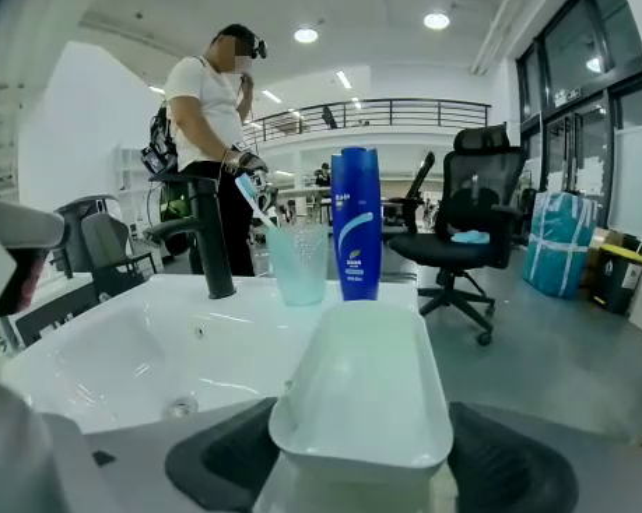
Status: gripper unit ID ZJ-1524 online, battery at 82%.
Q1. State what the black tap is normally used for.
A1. It is used to turn a flow of water on and off at the sink.

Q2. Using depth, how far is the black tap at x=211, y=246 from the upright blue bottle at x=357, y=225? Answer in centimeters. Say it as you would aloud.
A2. Twenty-two centimetres

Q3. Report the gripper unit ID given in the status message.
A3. ZJ-1524

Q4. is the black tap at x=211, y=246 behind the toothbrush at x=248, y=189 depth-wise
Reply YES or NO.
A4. YES

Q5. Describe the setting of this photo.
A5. It is a large, bright indoor workspace with a grey floor and a railed upper level.

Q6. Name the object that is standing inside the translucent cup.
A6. A toothbrush

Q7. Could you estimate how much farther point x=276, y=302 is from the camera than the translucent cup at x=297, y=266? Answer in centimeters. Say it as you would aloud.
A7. Four centimetres

